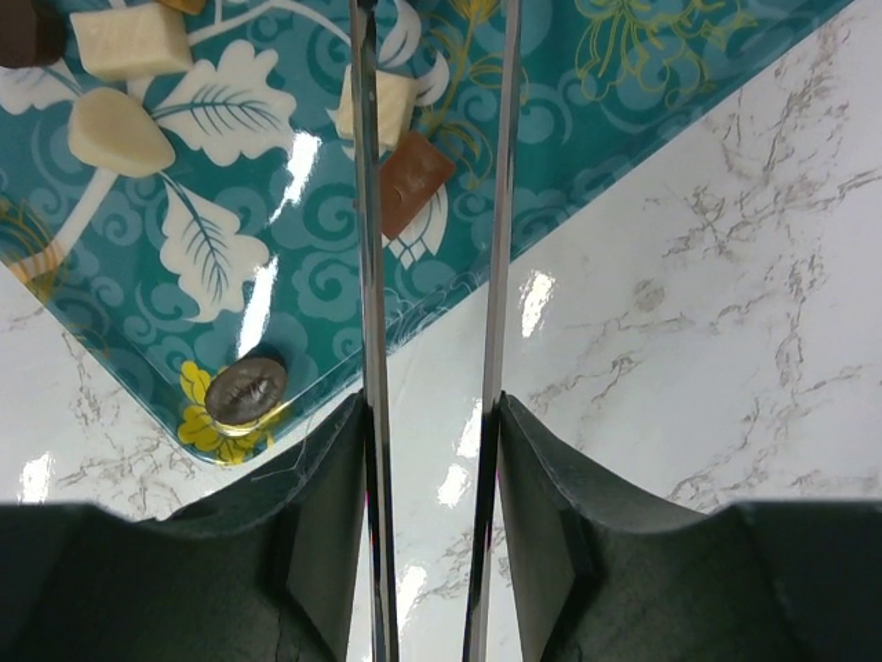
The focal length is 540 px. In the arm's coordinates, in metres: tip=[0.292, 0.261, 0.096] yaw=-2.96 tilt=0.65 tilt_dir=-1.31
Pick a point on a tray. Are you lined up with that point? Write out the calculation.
Tray: at (620, 72)
Spot straight below the gripper: (445, 339)
Error right in the image ≈ 0.065 m
Error up in the image ≈ 0.103 m
Image right, in the arm's axes = (cos(yaw), sin(yaw)) = (cos(-2.96), sin(-2.96)) = (-0.984, -0.181)
Image up, in the arm's axes = (-sin(yaw), cos(yaw)) = (0.181, -0.984)
Move = error right × image right + error up × image up = 0.065 × (-0.984, -0.181) + 0.103 × (0.181, -0.984) = (-0.045, -0.113) m
Goal = tip + move = (0.292, 0.261) + (-0.045, -0.113) = (0.247, 0.148) m
Distance to move = √((-0.045)² + (-0.113)²) = 0.122 m
Lined up (within 0.02 m)? 0.122 ≥ 0.02, so no
